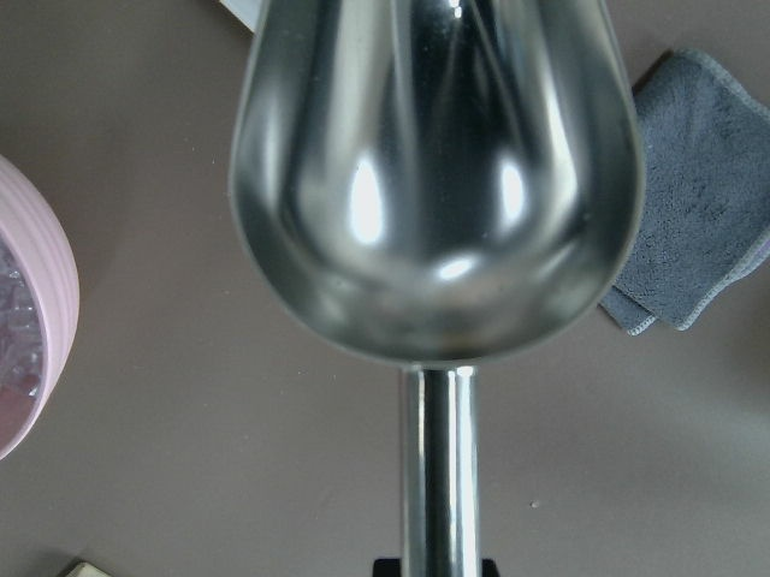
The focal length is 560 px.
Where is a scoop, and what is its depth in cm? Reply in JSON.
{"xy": [433, 182], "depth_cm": 13.1}
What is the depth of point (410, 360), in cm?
12.5
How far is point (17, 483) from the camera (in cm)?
39.6
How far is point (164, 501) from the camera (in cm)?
40.1
